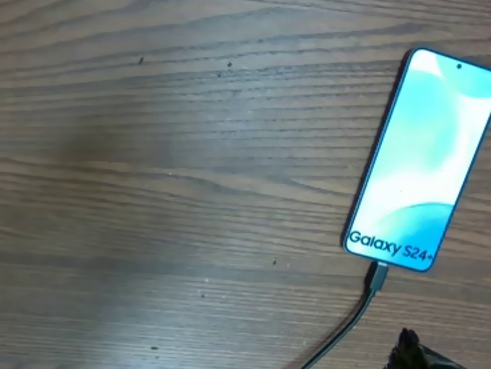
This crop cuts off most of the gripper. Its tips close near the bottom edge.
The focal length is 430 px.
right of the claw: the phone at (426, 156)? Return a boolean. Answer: True
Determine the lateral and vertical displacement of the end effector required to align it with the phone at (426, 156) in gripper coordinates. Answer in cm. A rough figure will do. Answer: 18 centimetres right / 3 centimetres down.
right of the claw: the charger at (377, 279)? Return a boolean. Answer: True
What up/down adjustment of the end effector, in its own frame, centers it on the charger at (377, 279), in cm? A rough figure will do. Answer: 13 centimetres down.
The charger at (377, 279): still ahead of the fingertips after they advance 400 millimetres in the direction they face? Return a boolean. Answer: False
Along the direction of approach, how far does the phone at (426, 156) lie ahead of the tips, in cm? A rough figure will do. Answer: 23 centimetres.
